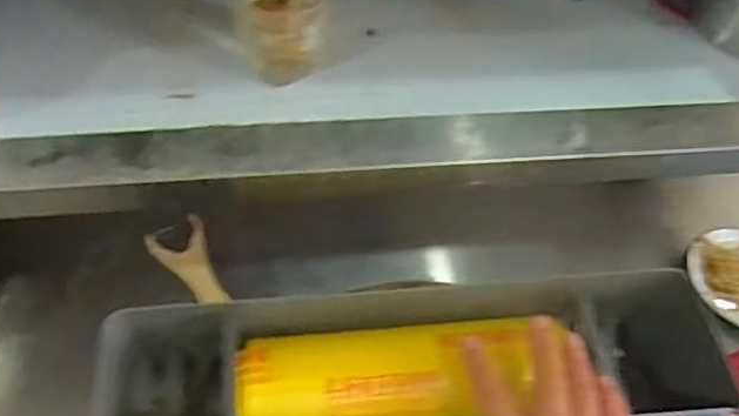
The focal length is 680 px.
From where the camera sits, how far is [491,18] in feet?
2.06

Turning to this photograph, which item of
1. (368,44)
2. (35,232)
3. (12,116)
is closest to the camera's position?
(12,116)

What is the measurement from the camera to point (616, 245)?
98.7cm

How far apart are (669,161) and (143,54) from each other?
0.46 m

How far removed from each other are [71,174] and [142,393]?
215mm

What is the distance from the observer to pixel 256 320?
1.775 ft

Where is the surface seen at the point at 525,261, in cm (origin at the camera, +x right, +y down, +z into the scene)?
(17.7, 6.0, 78.8)

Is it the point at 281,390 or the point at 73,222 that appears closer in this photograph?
the point at 281,390

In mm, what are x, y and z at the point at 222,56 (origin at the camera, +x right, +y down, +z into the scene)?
(-124, -127, 563)

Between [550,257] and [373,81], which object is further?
[550,257]

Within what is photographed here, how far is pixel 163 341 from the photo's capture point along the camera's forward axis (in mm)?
559

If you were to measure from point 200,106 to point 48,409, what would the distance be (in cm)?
50.6

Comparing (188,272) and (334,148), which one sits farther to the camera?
(188,272)

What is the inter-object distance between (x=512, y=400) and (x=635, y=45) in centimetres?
35.9

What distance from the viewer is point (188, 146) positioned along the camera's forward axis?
0.52 metres

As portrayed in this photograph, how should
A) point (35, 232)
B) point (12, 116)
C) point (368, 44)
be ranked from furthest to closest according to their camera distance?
1. point (35, 232)
2. point (368, 44)
3. point (12, 116)

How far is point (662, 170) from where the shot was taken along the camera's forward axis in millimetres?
615

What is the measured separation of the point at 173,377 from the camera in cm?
59.9

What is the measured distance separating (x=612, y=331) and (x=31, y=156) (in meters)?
0.53

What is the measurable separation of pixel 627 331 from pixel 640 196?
0.39m

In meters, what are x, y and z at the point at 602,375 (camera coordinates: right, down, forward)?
(0.172, 0.124, 0.519)

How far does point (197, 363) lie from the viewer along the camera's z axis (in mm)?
609

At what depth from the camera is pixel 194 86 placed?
54.8cm
